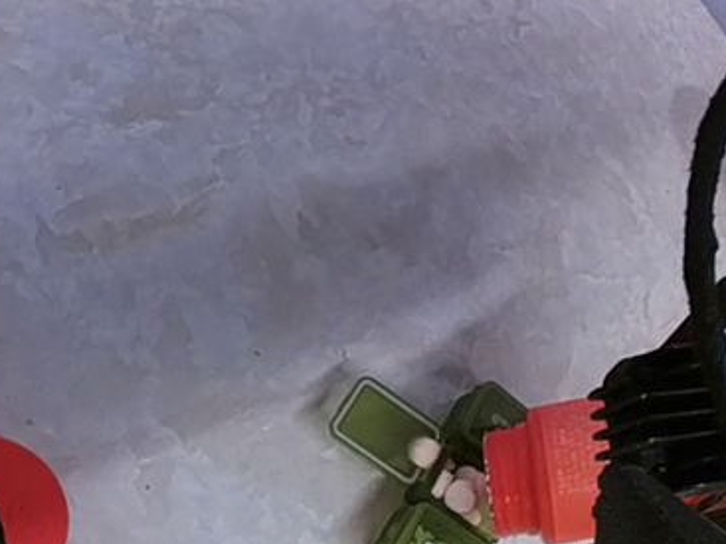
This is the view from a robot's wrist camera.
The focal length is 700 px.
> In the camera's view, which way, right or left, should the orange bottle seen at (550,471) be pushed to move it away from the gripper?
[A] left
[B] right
B
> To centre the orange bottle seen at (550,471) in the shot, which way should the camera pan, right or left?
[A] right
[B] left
A
